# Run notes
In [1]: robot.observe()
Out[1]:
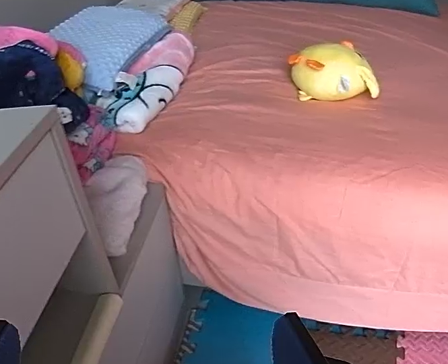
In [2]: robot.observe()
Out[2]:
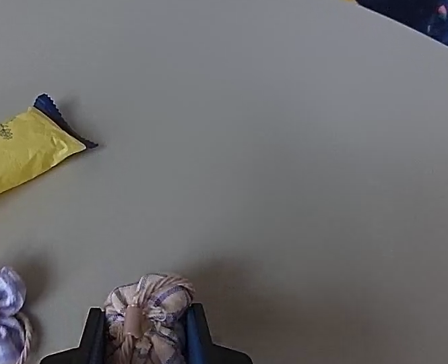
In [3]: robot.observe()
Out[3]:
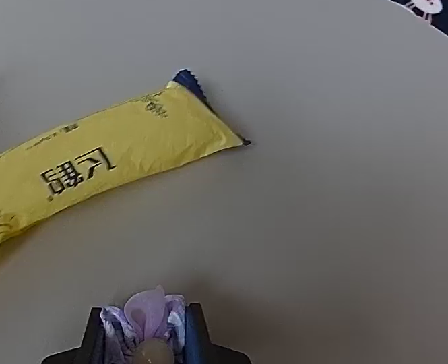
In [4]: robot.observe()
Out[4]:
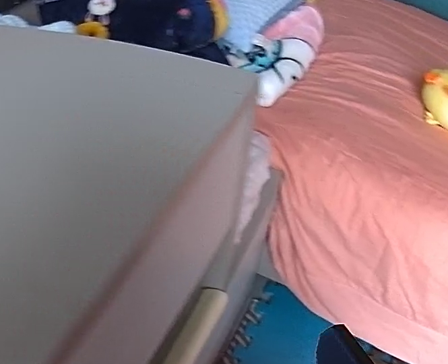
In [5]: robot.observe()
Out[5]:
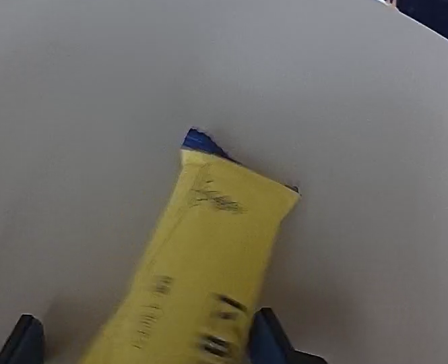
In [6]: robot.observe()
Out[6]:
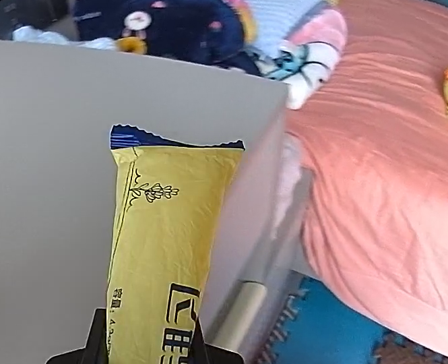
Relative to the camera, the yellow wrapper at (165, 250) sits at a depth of 12cm.
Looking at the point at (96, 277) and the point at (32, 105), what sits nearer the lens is the point at (96, 277).
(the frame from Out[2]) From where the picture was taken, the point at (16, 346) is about 12cm away.
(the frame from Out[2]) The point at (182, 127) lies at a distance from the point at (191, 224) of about 6cm.
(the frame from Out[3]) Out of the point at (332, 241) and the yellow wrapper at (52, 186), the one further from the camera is the point at (332, 241).
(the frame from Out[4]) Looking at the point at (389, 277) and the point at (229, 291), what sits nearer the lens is the point at (229, 291).
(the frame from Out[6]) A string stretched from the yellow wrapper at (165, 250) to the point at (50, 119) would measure 28cm.
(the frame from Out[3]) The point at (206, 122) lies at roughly 16cm from the camera.
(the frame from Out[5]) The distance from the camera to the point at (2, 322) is 11cm.
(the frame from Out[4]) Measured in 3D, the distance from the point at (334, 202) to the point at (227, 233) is 35cm.
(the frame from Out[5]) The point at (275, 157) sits 17cm from the camera.
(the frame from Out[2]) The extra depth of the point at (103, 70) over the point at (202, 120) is 3cm.
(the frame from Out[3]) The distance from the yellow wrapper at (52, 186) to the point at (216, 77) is 12cm.
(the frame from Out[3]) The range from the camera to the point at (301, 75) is 22cm.
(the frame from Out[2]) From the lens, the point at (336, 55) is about 25cm away.
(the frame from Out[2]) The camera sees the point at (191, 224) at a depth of 16cm.
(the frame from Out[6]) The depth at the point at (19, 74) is 42cm.
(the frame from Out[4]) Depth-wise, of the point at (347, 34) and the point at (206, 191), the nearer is the point at (206, 191).
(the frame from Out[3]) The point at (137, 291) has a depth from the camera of 13cm.
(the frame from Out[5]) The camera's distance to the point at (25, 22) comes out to 22cm.
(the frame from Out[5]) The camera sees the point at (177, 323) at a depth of 11cm.
